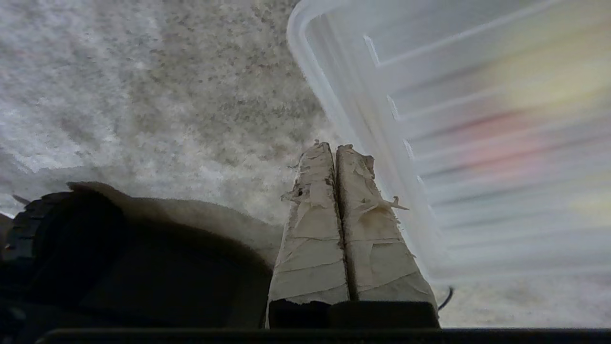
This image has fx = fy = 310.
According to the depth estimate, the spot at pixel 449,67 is 22.6 cm from the camera.
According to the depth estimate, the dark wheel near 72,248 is 40.8 cm from the camera.
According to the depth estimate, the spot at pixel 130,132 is 34.4 cm from the camera.
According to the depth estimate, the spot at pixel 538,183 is 28.0 cm from the camera.
